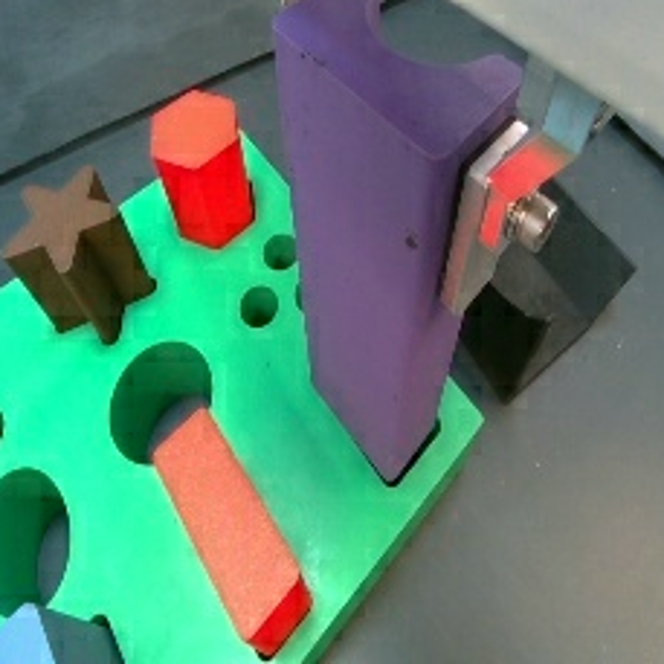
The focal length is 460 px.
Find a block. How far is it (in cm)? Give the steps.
Pixel: (195, 149)
Opposite edges: (160, 179), (242, 162)
Size in pixels = sqrt((242 - 160)^2 + (179 - 162)^2) = 84 px
Real size ≈ 4.5 cm
Depth = focal length * real size / size in pixels = 460 * 4.5 / 84 = 24.6 cm
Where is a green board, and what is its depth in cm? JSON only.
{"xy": [76, 416], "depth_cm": 23.0}
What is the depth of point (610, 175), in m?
0.38
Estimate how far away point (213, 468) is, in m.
0.17
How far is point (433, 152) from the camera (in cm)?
10.2
